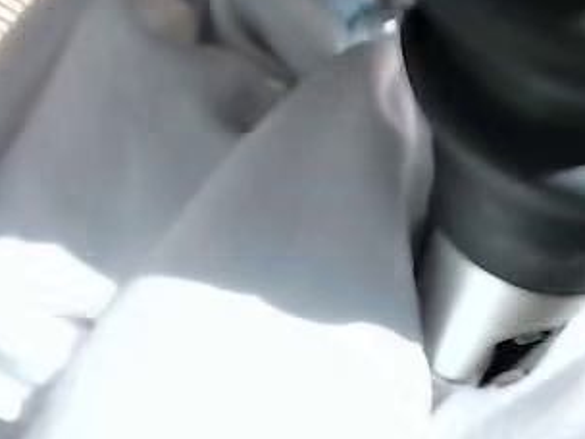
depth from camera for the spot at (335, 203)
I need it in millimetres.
75
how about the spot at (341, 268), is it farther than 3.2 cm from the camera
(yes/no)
yes
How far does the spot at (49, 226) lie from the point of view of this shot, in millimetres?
83
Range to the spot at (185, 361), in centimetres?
7.4
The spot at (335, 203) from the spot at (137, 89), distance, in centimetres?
3.3
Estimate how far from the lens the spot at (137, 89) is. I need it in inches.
3.4
